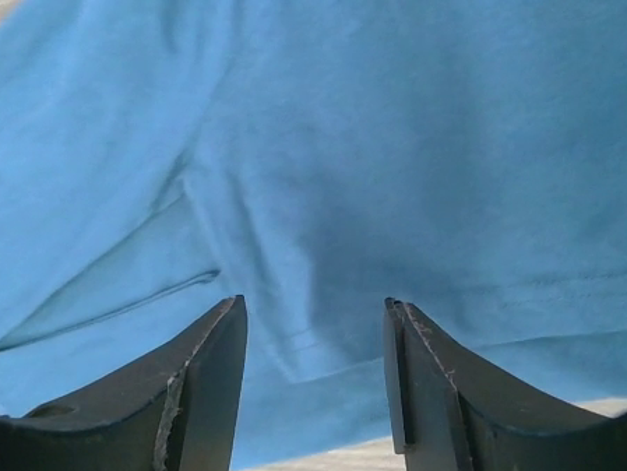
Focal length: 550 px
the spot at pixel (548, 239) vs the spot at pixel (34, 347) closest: the spot at pixel (548, 239)
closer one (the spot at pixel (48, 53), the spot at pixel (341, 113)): the spot at pixel (341, 113)
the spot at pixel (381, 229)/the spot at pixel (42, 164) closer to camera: the spot at pixel (381, 229)
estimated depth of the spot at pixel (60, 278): 28.8 centimeters
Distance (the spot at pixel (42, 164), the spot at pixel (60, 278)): 6.0 centimeters
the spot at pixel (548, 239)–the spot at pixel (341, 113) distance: 9.1 centimeters
